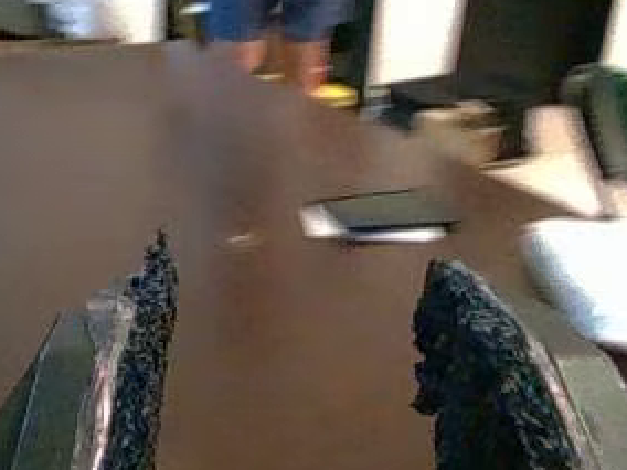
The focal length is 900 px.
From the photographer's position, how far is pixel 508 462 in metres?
0.085

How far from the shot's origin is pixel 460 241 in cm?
58.2

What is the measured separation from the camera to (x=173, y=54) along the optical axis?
98.2cm

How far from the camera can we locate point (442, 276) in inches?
4.33

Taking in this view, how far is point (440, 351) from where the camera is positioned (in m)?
0.106

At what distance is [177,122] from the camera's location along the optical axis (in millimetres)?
795

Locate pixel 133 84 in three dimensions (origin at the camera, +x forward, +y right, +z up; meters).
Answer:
(0.876, -0.181, 0.150)

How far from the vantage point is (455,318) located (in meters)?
0.103

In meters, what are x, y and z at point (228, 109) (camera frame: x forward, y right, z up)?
(0.842, -0.082, 0.120)

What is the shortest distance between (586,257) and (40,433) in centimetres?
46.1

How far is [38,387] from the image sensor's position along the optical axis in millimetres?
84

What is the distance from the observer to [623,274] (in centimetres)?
48.5

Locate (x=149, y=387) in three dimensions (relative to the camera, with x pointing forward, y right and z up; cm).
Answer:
(9.0, -1.7, -1.5)
